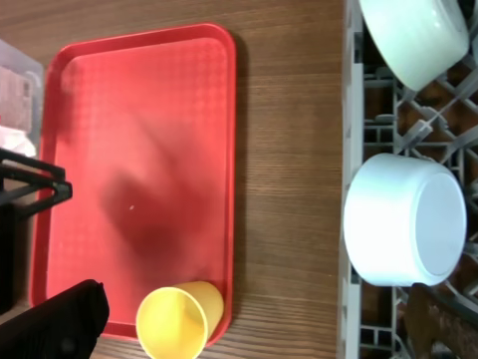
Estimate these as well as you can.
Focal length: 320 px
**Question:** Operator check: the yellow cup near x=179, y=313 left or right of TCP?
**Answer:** Left

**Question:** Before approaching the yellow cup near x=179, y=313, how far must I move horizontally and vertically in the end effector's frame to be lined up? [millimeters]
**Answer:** 86 millimeters left and 225 millimeters down

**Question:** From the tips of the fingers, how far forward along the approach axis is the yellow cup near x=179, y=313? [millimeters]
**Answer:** 202 millimeters

